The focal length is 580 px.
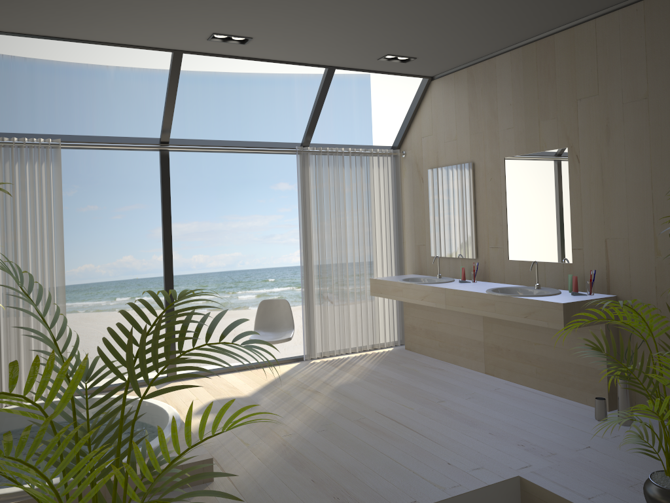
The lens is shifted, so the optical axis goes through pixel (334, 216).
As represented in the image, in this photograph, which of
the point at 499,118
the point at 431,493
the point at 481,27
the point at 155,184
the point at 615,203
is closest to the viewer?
the point at 431,493

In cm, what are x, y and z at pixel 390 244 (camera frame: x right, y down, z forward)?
(58, 29, 608)

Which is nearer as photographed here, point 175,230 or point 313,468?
point 313,468

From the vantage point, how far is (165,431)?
3.42 metres

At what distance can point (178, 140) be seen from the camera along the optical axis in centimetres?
523

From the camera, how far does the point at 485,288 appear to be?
4.68 metres

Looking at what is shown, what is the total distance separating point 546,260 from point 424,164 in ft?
5.83

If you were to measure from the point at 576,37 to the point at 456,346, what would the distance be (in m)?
2.81

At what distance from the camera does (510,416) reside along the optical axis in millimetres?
3913

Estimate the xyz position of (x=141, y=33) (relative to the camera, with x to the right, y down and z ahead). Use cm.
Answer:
(-139, -131, 414)

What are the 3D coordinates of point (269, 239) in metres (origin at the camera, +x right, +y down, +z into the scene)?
(-1.78, 0.62, 15.88)

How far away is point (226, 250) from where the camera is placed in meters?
15.6

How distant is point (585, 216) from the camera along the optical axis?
13.8 feet

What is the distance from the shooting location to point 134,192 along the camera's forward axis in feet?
48.7

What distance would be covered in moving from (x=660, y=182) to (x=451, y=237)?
2107 mm

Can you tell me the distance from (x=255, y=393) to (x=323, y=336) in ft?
4.09

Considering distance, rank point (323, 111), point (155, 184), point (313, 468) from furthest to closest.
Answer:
point (323, 111), point (155, 184), point (313, 468)

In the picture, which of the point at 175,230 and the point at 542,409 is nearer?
the point at 542,409

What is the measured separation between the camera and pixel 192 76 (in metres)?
15.4

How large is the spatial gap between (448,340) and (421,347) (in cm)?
46

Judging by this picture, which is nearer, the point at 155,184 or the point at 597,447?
the point at 597,447

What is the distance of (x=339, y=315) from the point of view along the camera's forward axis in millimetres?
5776

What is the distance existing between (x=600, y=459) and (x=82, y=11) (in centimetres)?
408
